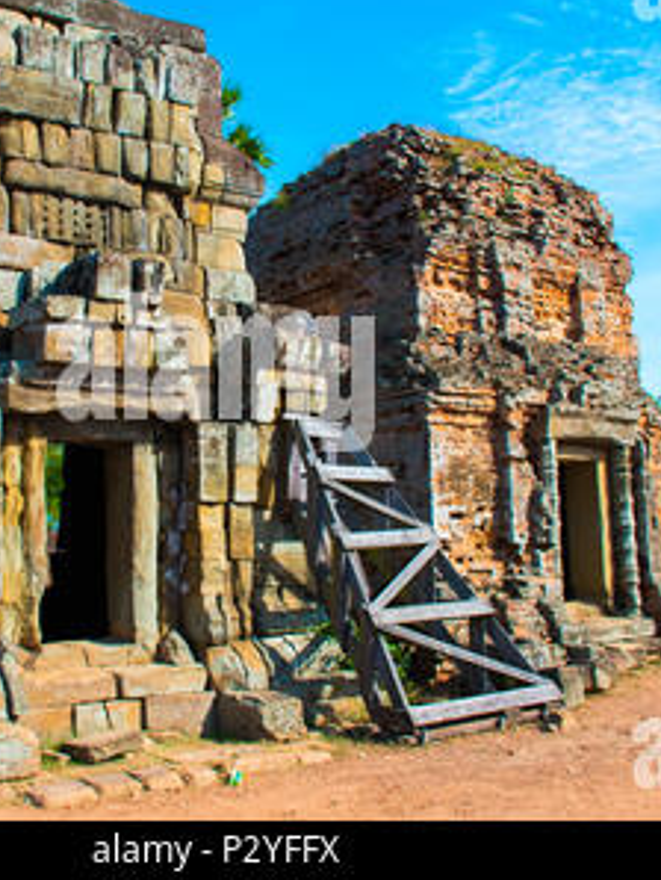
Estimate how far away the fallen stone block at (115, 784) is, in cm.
565.2
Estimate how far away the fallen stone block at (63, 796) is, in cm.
546.1
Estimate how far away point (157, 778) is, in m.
5.79
